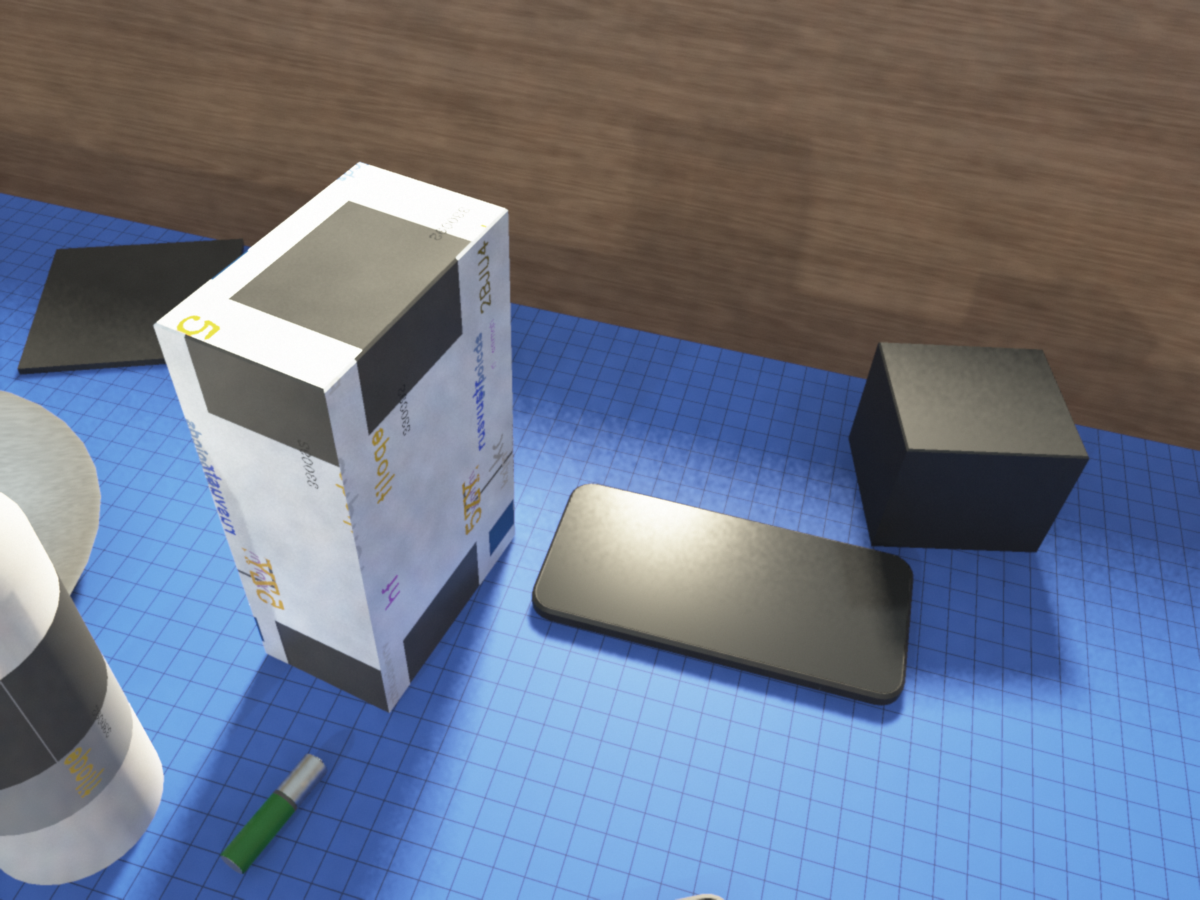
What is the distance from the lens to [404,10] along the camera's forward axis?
67.3 centimetres

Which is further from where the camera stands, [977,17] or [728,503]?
[977,17]

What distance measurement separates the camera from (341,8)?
2.244ft

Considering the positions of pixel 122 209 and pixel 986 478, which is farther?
pixel 122 209

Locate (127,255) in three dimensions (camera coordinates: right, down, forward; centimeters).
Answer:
(-26.9, -11.1, 58.8)

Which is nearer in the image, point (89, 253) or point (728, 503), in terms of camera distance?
point (728, 503)

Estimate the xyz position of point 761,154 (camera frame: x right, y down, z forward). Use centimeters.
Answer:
(10.5, -19.3, 67.4)

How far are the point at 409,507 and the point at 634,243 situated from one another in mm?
442

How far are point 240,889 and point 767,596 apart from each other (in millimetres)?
229

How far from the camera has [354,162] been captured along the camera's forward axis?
2.522 ft

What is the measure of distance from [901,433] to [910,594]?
0.070m

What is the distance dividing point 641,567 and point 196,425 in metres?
0.199

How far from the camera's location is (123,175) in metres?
0.841

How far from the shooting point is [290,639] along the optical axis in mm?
397

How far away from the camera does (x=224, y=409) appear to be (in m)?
0.307

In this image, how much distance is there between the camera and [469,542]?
41.6cm

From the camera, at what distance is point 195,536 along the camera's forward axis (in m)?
0.457

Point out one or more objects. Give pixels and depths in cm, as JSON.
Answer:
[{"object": "tile", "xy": [116, 302], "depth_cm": 55.9}]
